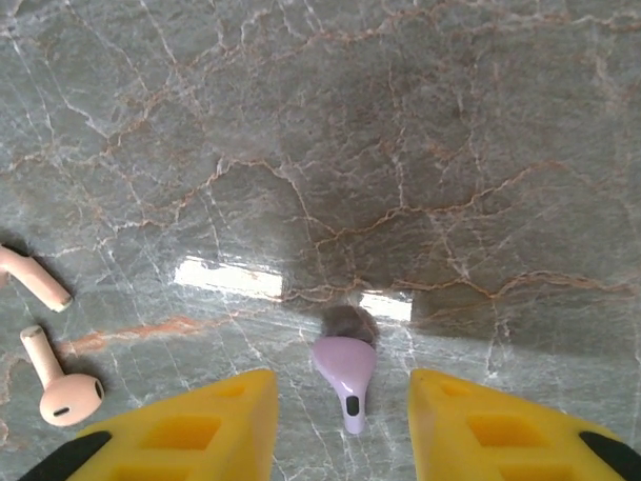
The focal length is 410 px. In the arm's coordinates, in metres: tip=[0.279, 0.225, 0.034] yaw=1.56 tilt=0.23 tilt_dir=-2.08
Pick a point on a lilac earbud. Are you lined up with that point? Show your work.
Lilac earbud: at (344, 361)
Going straight down, the gripper lands at: (349, 365)
Gap right in the image ≈ -0.002 m
Gap up in the image ≈ 0.001 m
Image right, in the arm's axes = (cos(yaw), sin(yaw)) = (cos(1.56), sin(1.56)) = (0.011, 1.000)
Image up, in the arm's axes = (-sin(yaw), cos(yaw)) = (-1.000, 0.011)
Move = gap right * image right + gap up * image up = -0.002 * (0.011, 1.000) + 0.001 * (-1.000, 0.011) = (-0.001, -0.002) m
New position = tip + move = (0.279, 0.225) + (-0.001, -0.002) = (0.278, 0.223) m
Length of the move = sqrt((-0.001)^2 + (-0.002)^2) = 0.002 m
Lined up (within 0.02 m)? 0.002 < 0.02, so yes
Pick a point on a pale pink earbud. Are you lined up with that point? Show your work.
Pale pink earbud: at (71, 398)
Going straight down, the gripper lands at: (349, 365)
Gap right in the image ≈ -0.087 m
Gap up in the image ≈ -0.026 m
Image right, in the arm's axes = (cos(yaw), sin(yaw)) = (cos(1.56), sin(1.56)) = (0.011, 1.000)
Image up, in the arm's axes = (-sin(yaw), cos(yaw)) = (-1.000, 0.011)
Move = gap right * image right + gap up * image up = -0.087 * (0.011, 1.000) + (-0.026) * (-1.000, 0.011) = (0.025, -0.087) m
New position = tip + move = (0.279, 0.225) + (0.025, -0.087) = (0.304, 0.138) m
Length of the move = sqrt(0.025^2 + (-0.087)^2) = 0.091 m
Lined up (within 0.02 m)? 0.091 >= 0.02, so no
